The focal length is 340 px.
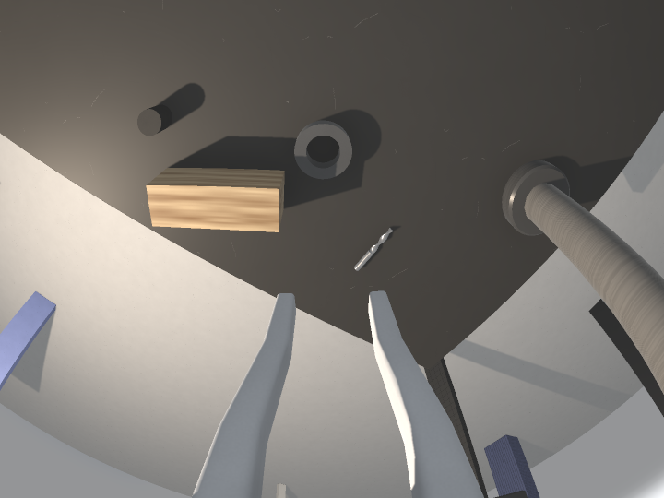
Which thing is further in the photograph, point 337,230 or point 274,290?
point 274,290

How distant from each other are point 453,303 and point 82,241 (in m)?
1.707

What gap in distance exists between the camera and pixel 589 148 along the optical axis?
325mm

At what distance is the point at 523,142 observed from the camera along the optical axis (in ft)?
1.064

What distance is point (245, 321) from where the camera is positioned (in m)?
1.675

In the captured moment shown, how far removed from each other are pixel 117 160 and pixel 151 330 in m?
1.684

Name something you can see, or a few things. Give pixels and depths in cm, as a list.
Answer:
- cap [154,120]: 27.5 cm
- block [218,198]: 29.4 cm

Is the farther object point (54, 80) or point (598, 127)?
point (598, 127)

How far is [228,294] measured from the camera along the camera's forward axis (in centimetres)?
158.3

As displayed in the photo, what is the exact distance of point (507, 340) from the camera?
6.080ft

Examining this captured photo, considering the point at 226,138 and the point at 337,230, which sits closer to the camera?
the point at 226,138

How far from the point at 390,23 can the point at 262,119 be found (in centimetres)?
15.2

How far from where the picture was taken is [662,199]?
1376 mm

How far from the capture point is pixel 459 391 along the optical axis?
209.3 cm

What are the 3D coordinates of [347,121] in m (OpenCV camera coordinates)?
(0.015, -0.122, 0.313)

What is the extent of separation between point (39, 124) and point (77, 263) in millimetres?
1557

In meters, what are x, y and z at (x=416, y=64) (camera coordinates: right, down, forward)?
(0.080, -0.174, 0.284)

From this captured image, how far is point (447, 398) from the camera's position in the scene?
1.363m
